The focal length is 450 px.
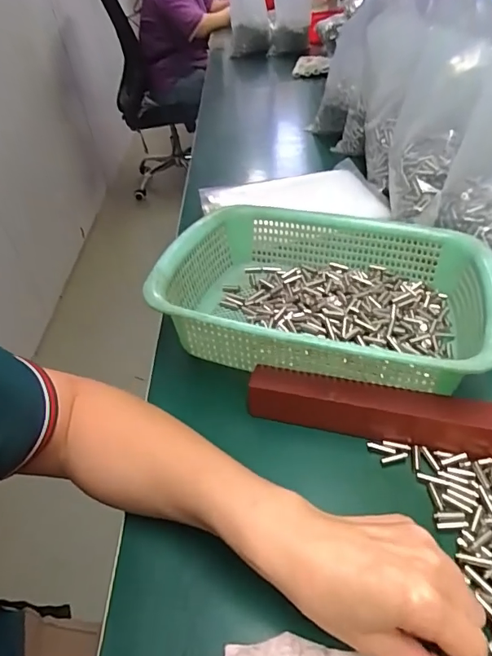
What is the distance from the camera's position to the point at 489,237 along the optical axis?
0.465 metres

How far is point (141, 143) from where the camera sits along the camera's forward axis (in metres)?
2.493

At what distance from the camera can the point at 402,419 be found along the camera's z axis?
0.343 meters

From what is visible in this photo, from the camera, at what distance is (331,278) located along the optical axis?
47.8 centimetres

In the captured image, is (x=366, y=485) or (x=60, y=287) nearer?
(x=366, y=485)

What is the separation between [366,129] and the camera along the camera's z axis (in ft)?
2.418

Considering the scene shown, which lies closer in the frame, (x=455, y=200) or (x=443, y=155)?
(x=455, y=200)

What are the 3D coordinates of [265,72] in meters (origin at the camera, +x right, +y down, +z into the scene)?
(0.062, -0.812, 1.444)

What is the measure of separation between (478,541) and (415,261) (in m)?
0.294

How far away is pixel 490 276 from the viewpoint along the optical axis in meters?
0.393

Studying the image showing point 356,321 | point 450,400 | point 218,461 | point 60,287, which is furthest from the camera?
point 60,287

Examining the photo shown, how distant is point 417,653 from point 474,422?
15.6cm

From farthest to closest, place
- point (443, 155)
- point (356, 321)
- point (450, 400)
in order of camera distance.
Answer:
point (443, 155)
point (356, 321)
point (450, 400)

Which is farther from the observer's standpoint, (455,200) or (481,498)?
(455,200)

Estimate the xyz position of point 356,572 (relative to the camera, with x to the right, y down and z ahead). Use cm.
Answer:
(5.6, 12.3, 22.6)

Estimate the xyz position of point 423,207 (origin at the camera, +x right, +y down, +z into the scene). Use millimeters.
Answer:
(234, -159, 590)

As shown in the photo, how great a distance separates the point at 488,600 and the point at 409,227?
1.131 feet

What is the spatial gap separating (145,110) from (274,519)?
2.260 metres

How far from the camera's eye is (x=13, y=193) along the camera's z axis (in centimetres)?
166.7

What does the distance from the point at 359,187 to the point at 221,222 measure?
27.6cm

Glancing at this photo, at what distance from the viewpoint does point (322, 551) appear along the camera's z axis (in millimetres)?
238

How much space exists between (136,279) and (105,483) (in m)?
1.855

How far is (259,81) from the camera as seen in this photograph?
1469 millimetres
